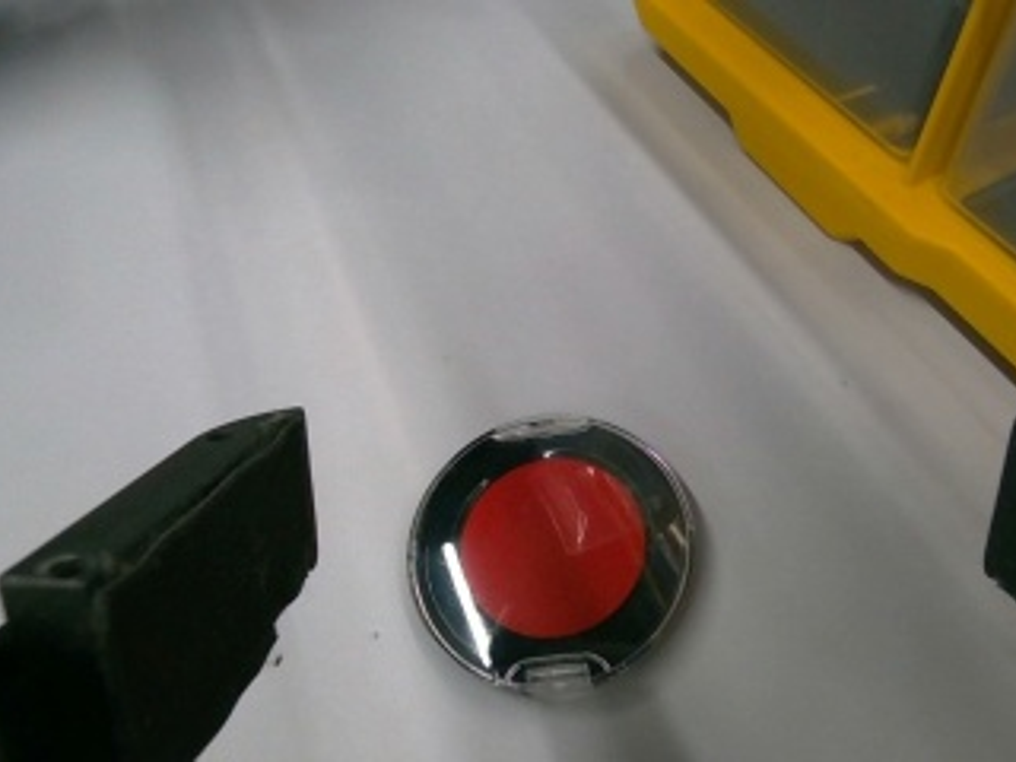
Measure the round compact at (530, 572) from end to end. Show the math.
Real span ≈ 6.0 cm
Edges: (453, 651), (652, 451)
Span in the image = √((652 - 453)² + (651 - 451)²) = 282 px
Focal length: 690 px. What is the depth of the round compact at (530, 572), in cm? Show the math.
Distance = focal length · real span / span in the image = 690 · 6.0 / 282 = 14.7 cm
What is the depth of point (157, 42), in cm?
29.1
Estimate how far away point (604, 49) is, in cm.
26.4
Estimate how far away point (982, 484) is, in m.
0.156
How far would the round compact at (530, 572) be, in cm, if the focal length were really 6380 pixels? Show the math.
Distance = focal length · real span / span in the image = 6380 · 6.0 / 282 = 135.7 cm
